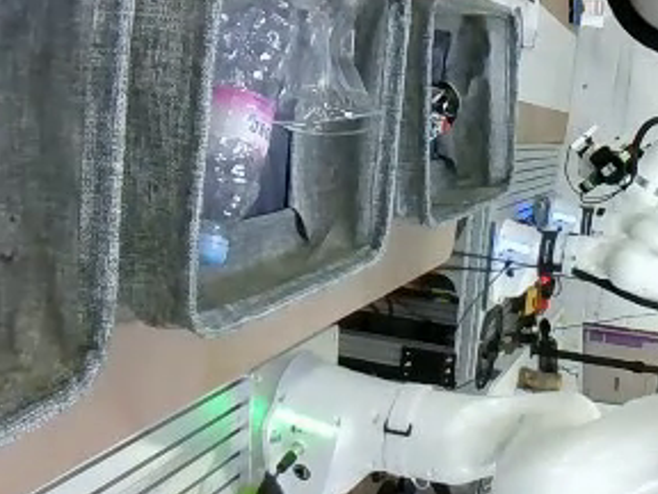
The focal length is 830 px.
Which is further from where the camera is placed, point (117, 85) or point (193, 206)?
point (193, 206)

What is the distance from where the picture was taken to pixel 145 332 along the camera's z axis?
0.52 metres

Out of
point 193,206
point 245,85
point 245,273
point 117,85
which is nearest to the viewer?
point 117,85

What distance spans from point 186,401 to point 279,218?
0.16m

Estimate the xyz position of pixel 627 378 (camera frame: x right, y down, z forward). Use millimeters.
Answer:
(1050, 467, 2782)

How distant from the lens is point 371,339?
85.68 inches

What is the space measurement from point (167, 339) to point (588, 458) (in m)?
0.48

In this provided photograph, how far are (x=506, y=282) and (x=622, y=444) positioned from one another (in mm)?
1361

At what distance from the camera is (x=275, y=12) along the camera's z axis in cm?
51.3

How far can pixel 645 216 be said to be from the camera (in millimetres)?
1738

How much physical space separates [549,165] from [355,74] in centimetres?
206.8

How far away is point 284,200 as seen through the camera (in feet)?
2.12

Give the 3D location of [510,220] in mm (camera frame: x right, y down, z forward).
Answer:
(472, -70, 2130)

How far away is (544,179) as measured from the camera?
8.326 feet

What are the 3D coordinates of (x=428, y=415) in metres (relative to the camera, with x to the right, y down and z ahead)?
(0.112, 0.194, 0.940)

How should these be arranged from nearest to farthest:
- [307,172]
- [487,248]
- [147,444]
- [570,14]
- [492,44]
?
[307,172] → [147,444] → [492,44] → [487,248] → [570,14]

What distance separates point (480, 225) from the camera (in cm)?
199.8

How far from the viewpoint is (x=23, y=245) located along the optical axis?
36.2 centimetres

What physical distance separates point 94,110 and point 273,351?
1.263 feet

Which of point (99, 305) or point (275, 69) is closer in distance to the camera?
point (99, 305)

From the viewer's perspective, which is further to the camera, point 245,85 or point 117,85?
point 245,85

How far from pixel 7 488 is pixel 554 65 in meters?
2.40

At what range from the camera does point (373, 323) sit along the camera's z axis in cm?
228.1
